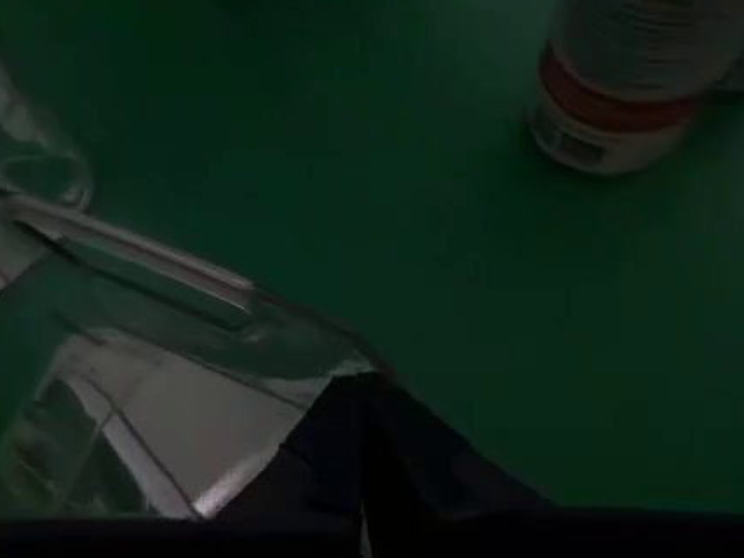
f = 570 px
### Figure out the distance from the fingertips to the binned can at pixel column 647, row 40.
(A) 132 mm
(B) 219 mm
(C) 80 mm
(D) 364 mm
A

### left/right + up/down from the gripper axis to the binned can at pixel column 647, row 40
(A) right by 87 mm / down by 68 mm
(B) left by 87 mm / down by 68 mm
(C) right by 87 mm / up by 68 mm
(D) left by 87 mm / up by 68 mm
C

